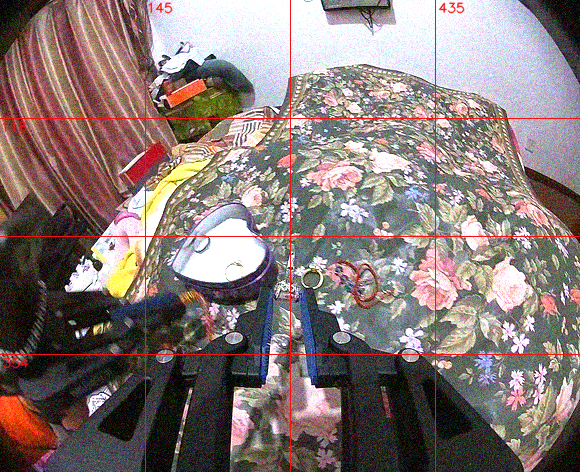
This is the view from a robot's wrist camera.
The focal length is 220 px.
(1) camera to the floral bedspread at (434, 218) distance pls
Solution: ~181 millimetres.
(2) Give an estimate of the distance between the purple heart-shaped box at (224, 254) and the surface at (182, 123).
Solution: ~1679 millimetres.
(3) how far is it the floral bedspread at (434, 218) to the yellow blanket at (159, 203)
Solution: ~464 millimetres.
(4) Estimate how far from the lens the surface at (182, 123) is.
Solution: ~1431 millimetres.
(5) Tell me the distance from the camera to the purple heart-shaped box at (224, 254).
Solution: ~212 millimetres.
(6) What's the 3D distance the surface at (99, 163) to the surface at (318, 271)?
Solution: ~1806 millimetres.
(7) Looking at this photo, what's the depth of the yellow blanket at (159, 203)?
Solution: ~408 millimetres.
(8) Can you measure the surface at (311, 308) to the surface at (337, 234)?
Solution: ~125 millimetres.
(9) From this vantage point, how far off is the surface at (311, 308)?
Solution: ~101 millimetres.
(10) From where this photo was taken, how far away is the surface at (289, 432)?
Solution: ~118 millimetres.
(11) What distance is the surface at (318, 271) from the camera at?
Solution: ~202 millimetres.
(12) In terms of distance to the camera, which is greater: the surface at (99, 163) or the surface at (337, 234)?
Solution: The surface at (99, 163).
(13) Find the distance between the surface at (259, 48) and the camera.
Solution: ~1163 millimetres.
